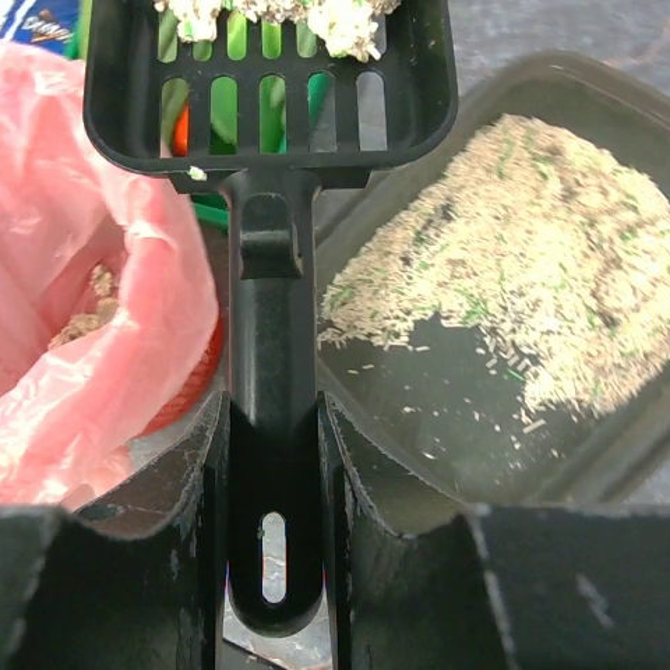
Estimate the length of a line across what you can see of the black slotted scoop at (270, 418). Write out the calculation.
Actual span ≈ 15.2 cm
Endpoints: (270, 59), (270, 634)
Span in pixels = 634 − 59 = 575 px
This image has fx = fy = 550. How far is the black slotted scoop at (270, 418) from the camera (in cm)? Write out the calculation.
Depth = focal length × actual span / span in pixels = 550 × 15.2 / 575 = 14.5 cm
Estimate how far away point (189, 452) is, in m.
0.101
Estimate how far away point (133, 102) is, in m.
0.161
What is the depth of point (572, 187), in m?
0.422
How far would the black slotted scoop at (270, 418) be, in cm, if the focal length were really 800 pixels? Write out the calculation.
Depth = focal length × actual span / span in pixels = 800 × 15.2 / 575 = 21.1 cm
